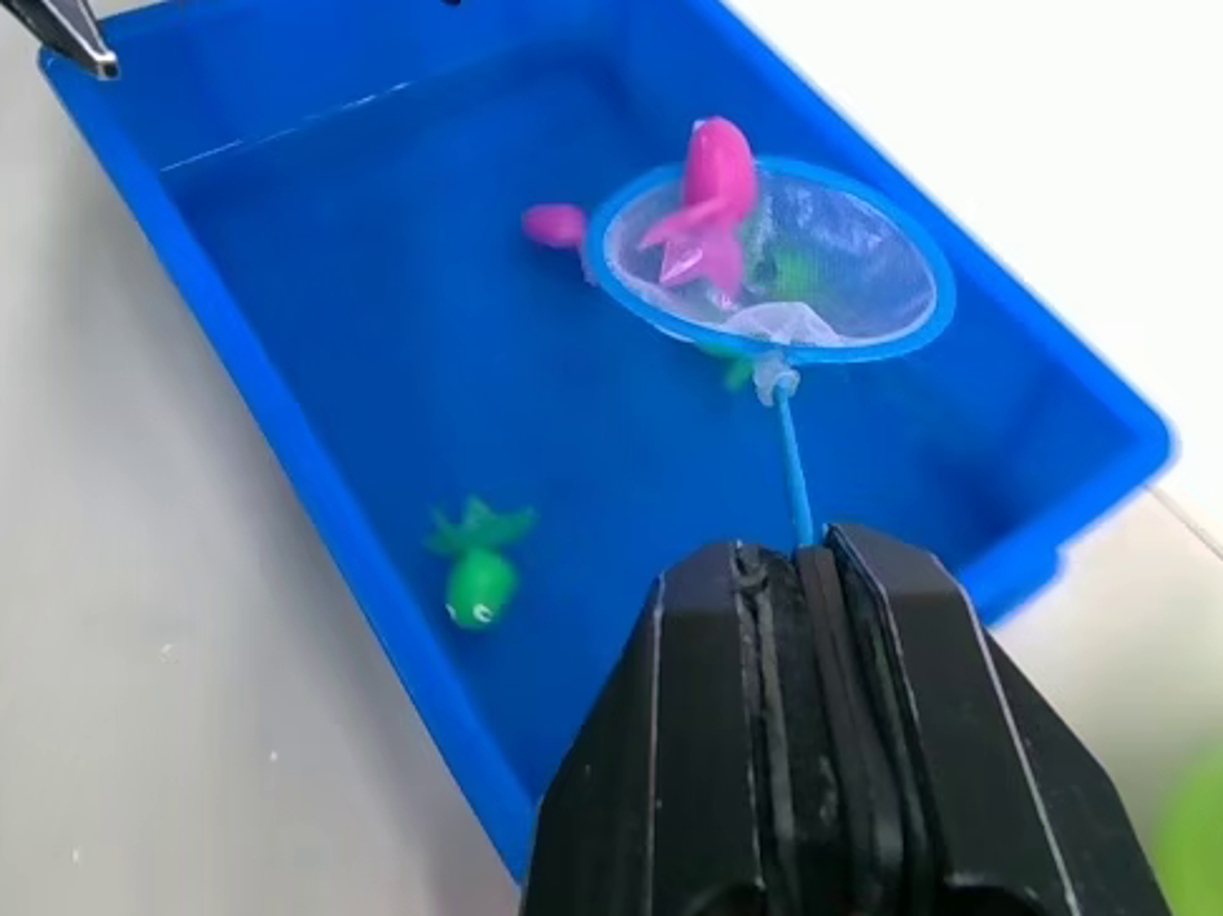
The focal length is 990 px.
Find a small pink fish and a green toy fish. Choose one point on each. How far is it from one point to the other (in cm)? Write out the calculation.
Small pink fish: at (718, 182), depth ≈ 23.1 cm
Green toy fish: at (481, 582), depth ≈ 24.7 cm
Difference in the image plane ≈ 11.3 cm
Depth difference = 24.7 - 23.1 = 1.6 cm
Total distance = sqrt(difference in the image plane^2 + depth difference^2) = sqrt(11.3^2 + 1.6^2) = 11.4 cm
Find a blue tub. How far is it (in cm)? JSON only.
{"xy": [325, 142], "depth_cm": 32.8}
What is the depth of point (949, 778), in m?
0.059
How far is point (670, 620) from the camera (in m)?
0.070
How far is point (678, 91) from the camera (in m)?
0.335
